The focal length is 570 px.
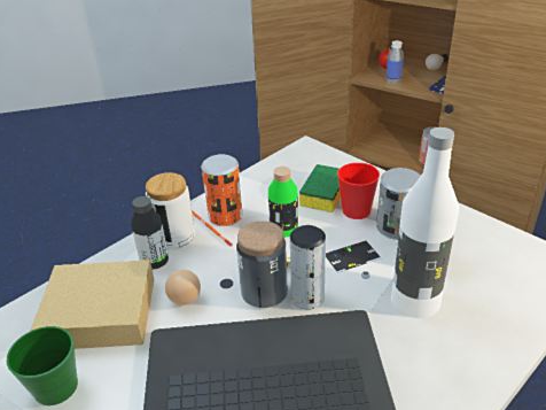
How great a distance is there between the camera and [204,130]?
2863mm

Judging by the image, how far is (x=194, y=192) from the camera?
2432mm

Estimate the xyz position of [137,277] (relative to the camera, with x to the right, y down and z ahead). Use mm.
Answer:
(-215, 115, 907)

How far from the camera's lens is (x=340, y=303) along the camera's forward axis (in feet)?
2.977

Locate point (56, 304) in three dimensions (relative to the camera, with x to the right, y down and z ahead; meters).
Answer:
(-0.327, 0.151, 0.865)

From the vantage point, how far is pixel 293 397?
2.486 ft

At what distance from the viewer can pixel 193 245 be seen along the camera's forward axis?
1.037 m

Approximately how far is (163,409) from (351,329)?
0.956 feet

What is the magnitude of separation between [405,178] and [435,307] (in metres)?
0.231

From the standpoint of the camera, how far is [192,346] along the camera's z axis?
83.5 cm

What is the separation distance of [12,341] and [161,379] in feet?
0.852

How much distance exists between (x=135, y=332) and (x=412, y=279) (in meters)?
0.412

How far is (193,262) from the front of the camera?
3.280 feet

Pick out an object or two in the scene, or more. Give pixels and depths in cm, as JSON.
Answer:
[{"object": "jar", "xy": [262, 264], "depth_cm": 84.4}, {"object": "card", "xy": [352, 256], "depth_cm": 99.4}, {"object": "cup", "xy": [355, 193], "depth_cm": 103.4}, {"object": "laptop", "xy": [265, 400], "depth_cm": 75.6}]

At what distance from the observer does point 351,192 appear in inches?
40.74
